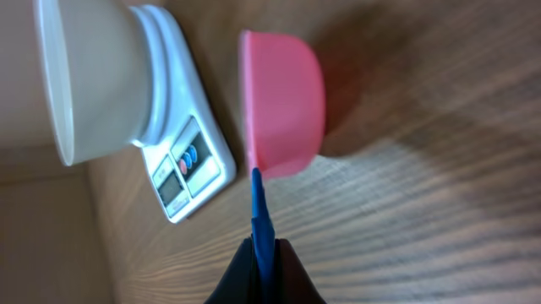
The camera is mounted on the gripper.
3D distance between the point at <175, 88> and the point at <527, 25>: 8.9 in
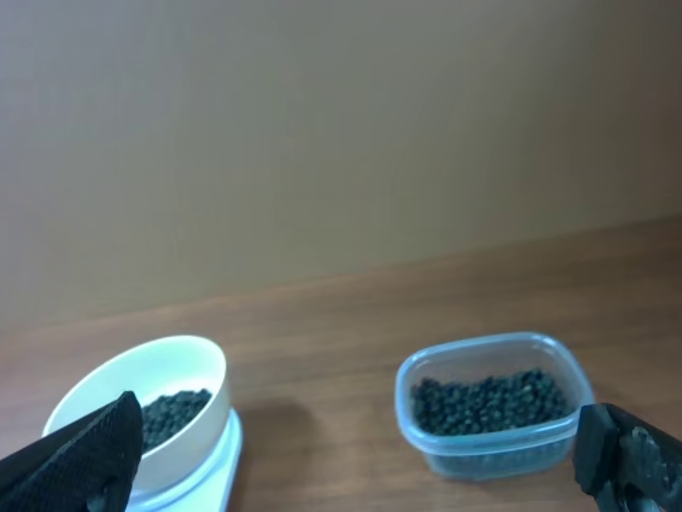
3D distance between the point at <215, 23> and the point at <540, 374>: 21.8 in
